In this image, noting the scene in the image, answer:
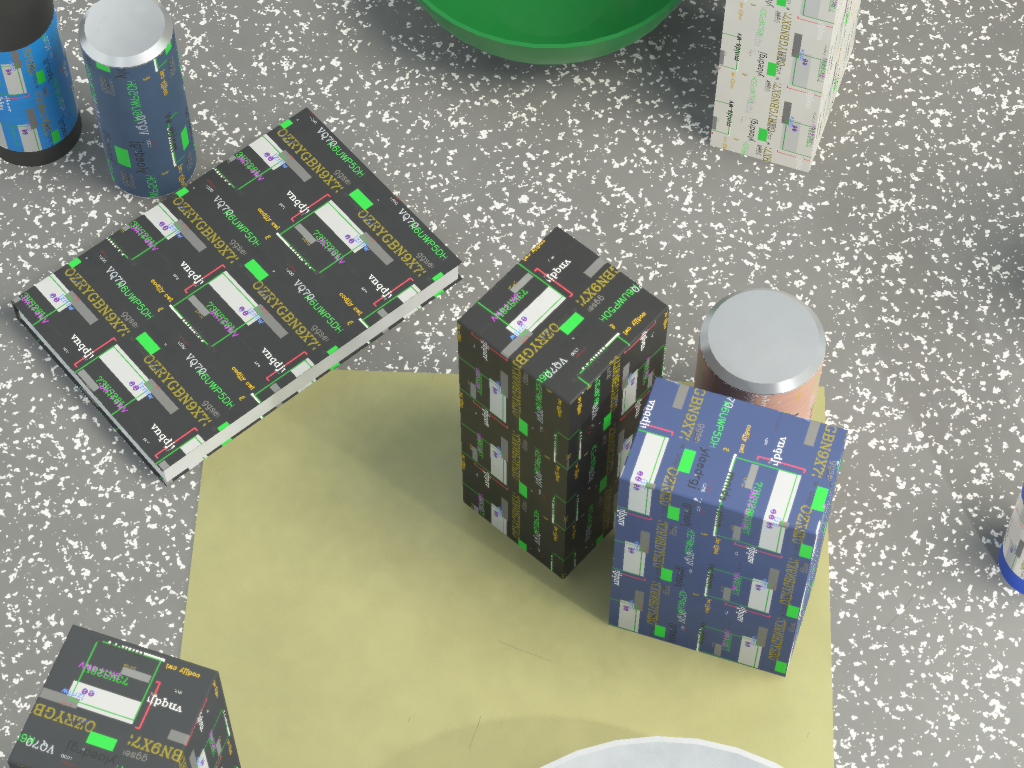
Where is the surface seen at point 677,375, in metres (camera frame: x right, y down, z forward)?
(0.095, -0.005, 1.468)

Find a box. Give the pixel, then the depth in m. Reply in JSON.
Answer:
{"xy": [555, 396], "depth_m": 1.242}

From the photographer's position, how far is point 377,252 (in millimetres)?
1490

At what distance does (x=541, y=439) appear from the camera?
129.0 centimetres

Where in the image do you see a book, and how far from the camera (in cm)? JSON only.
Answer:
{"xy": [236, 294], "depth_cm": 147.5}

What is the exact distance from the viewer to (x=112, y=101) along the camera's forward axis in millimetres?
1449

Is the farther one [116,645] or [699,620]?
[699,620]

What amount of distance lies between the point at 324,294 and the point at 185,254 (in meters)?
0.087

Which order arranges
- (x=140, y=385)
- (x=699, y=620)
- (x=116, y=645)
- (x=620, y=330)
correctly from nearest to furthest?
(x=116, y=645), (x=620, y=330), (x=699, y=620), (x=140, y=385)

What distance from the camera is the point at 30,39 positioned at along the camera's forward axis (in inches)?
57.07

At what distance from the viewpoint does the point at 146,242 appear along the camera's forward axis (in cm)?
149.4

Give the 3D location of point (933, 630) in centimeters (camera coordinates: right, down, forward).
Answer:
(22.8, 13.4, 138.5)

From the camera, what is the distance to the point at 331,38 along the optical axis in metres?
1.595

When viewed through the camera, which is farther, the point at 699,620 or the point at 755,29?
the point at 755,29

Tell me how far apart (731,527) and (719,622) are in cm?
10.6

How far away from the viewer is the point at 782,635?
1.329m

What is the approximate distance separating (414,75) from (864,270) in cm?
30.4

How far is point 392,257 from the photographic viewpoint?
148.8 centimetres

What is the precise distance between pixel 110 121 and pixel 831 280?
42.9 centimetres
